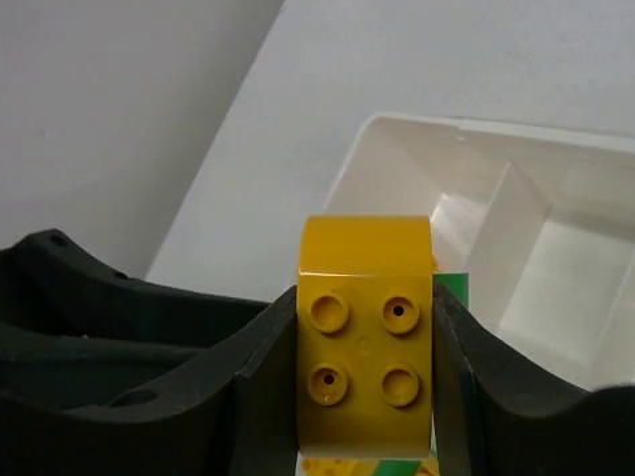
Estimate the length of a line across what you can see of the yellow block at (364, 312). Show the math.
Actual span ≈ 5.5 cm
Edge pixels: (363, 456), (366, 217)
Span in the image = sqrt((366 - 363)^2 + (456 - 217)^2) = 239 px
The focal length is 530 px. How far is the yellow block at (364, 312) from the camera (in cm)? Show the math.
Depth = focal length * actual span / span in the image = 530 * 5.5 / 239 = 12.2 cm
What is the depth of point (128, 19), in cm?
67.3
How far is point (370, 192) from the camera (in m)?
0.37
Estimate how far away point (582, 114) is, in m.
0.36
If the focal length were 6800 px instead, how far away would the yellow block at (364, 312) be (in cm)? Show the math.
Depth = focal length * actual span / span in the image = 6800 * 5.5 / 239 = 156.5 cm
